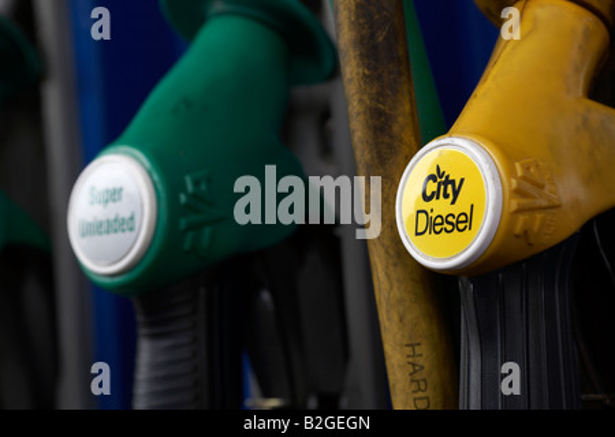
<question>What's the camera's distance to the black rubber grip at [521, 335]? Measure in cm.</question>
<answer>50.6</answer>
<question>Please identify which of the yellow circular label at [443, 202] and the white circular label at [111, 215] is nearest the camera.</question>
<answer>yellow circular label</answer>
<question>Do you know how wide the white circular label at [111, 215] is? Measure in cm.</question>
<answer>6.1</answer>
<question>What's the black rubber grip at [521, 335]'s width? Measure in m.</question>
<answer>0.050</answer>
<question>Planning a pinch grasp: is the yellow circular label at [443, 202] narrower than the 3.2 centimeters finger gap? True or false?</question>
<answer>false</answer>
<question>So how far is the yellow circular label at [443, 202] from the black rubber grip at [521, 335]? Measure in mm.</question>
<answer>68</answer>
